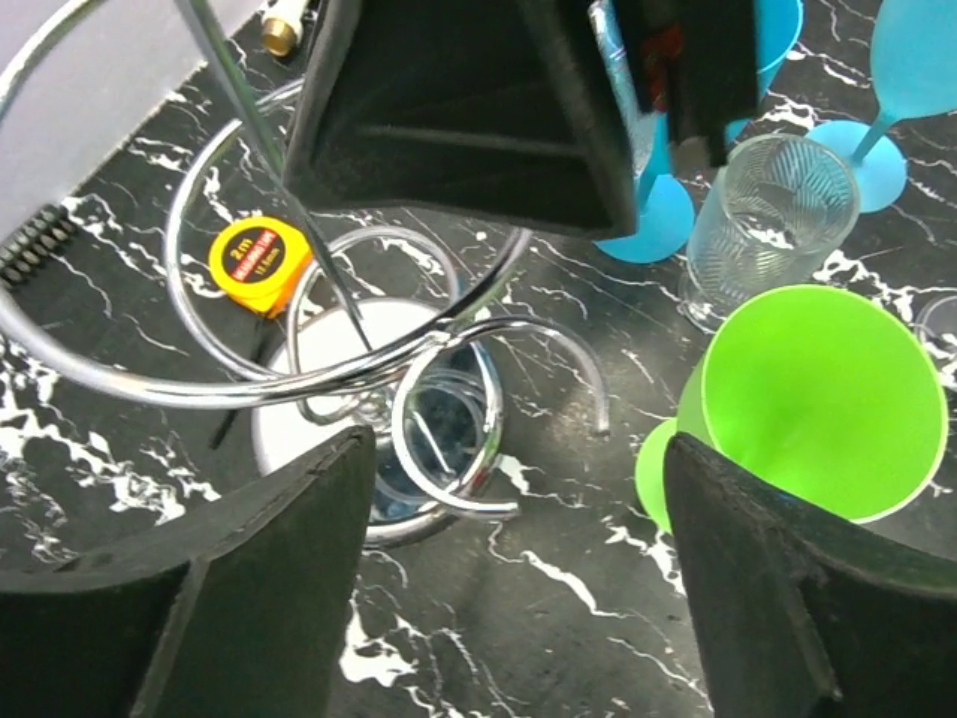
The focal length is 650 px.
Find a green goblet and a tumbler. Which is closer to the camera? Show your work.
Green goblet: pixel (817, 395), depth ≈ 26.7 cm
Tumbler: pixel (772, 210), depth ≈ 34.4 cm
Comparison: 26.7 < 34.4
Answer: green goblet
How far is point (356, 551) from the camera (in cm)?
13.9
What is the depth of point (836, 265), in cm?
41.8
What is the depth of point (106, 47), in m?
0.410
